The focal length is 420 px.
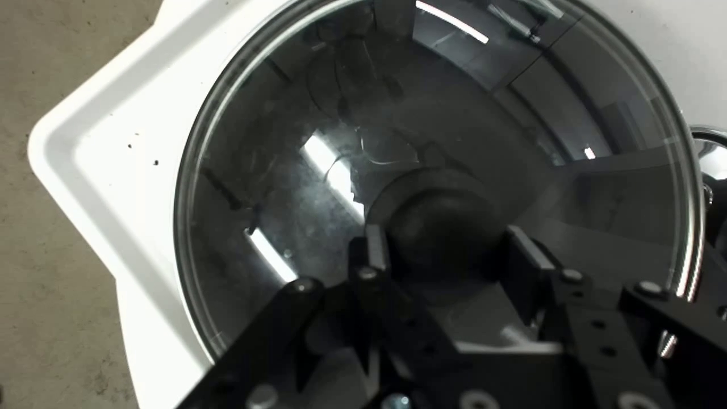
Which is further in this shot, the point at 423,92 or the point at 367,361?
the point at 423,92

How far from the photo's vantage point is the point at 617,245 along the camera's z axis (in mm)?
199

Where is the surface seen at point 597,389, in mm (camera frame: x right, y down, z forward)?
(42, 33, 75)

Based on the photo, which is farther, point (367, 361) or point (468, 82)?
point (468, 82)

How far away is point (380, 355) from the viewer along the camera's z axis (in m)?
0.100

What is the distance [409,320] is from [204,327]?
14.9cm

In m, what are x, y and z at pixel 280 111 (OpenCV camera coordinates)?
(-0.042, -0.048, 0.208)

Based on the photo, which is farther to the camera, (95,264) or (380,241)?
(95,264)

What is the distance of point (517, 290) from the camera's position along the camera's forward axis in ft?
0.490

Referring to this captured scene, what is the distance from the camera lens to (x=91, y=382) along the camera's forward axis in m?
1.162

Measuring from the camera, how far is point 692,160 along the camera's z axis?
19.5 centimetres

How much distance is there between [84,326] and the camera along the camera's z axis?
1.158 metres

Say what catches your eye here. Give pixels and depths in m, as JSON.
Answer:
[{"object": "black knob", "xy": [446, 218], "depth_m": 0.150}, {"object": "lid", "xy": [454, 122], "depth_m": 0.204}]

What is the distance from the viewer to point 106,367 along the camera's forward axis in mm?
1157

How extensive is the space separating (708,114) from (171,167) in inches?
15.67

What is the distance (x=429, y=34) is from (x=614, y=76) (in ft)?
0.294

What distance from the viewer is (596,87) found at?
20.0cm

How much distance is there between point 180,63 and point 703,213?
34.7 centimetres
